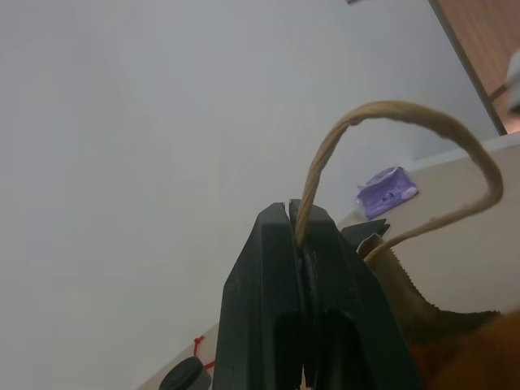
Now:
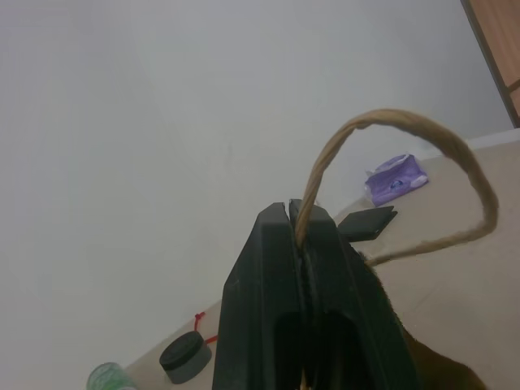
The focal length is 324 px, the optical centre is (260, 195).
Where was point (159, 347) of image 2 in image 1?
[158, 375]
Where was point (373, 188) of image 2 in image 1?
[365, 202]
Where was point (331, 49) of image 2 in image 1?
[316, 68]
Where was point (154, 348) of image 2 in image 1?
[153, 377]
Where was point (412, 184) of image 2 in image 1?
[403, 196]
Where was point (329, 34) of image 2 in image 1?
[313, 54]
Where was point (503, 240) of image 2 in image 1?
[493, 248]
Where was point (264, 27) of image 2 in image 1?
[249, 50]
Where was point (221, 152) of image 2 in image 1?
[213, 174]
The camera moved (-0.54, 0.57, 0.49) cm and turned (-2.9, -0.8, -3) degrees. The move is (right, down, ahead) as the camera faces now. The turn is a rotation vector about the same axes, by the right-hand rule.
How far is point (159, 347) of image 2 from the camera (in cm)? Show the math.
Same point in image 1: (158, 375)
Lens distortion: small
Corrected for the turn = (158, 375) rotated by (2.9, 0.8, 3) degrees = (157, 348)
Shift in x = 157 − 159 = -2 px, too small to triangulate
Depth by eye ≈ 59.1 cm
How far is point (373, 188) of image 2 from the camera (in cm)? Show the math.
Same point in image 1: (365, 202)
Lens distortion: small
Corrected for the turn = (365, 202) rotated by (2.9, 0.8, 3) degrees = (370, 191)
Shift in x = 370 − 373 = -3 px, too small to triangulate
Depth by eye ≈ 69.7 cm
